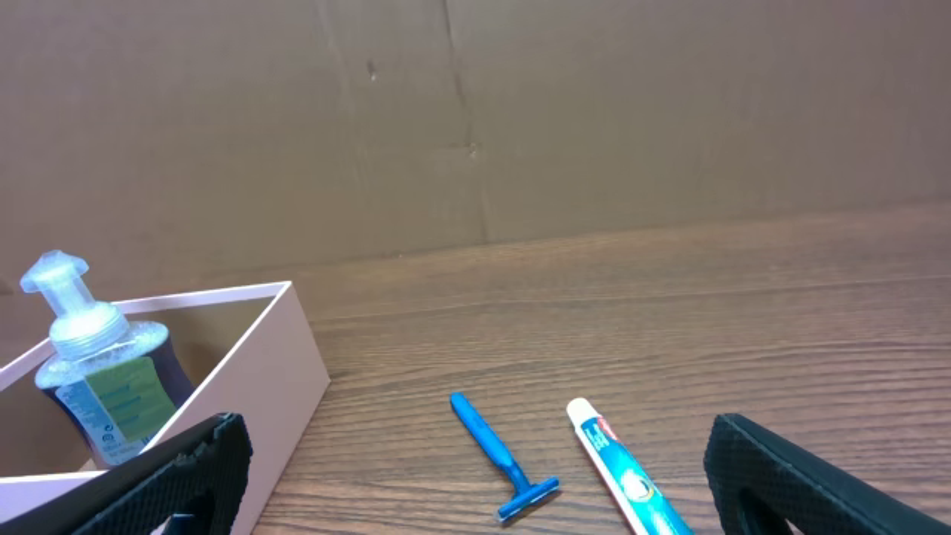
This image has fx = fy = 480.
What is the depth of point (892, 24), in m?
0.480
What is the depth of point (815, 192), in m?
0.562
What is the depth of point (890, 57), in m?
0.492
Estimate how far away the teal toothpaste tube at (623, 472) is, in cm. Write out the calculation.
Actual span ≈ 2.1 cm
Edge pixels: (607, 485), (637, 462)
Span in the image = √((637 - 607)² + (485 - 462)²) = 38 px
Depth = focal length · actual span / span in the image = 480 · 2.1 / 38 = 26.5 cm
